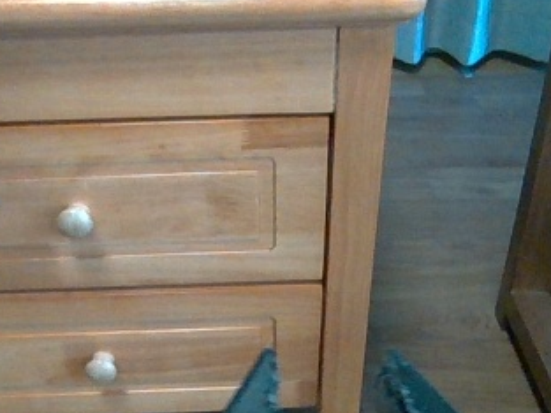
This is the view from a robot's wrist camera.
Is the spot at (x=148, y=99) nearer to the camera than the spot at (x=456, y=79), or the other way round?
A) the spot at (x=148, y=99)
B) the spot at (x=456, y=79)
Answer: A) the spot at (x=148, y=99)
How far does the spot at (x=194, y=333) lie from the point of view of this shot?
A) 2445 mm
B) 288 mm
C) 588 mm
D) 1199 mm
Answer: C) 588 mm
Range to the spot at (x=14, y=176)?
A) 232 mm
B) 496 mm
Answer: B) 496 mm
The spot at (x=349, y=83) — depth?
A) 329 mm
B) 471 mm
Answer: B) 471 mm
